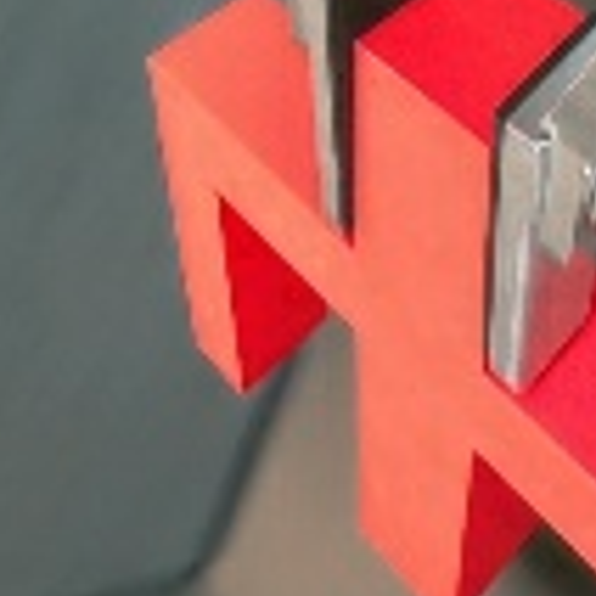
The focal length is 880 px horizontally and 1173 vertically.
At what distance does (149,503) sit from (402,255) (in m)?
0.40

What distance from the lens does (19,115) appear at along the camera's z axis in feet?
1.55

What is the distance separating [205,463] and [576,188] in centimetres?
42.7

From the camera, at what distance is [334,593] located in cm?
47.9

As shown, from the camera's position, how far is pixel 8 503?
1.704ft

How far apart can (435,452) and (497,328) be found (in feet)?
0.12

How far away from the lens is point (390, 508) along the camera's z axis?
7.33 inches

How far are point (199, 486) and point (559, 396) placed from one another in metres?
0.40

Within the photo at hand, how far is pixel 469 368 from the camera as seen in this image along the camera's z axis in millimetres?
143

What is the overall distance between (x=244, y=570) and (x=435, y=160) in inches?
16.25

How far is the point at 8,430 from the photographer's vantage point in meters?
0.51

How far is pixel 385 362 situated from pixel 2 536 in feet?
1.37

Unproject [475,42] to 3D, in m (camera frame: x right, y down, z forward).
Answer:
(0.027, -0.029, 0.136)

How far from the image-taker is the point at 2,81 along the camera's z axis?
46.9 cm

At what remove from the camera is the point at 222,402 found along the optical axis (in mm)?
508

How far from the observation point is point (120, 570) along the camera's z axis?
528 millimetres

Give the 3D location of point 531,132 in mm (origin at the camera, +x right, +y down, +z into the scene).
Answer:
(29, -15, 108)

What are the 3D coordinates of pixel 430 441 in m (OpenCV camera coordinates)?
(0.025, 0.020, 0.162)
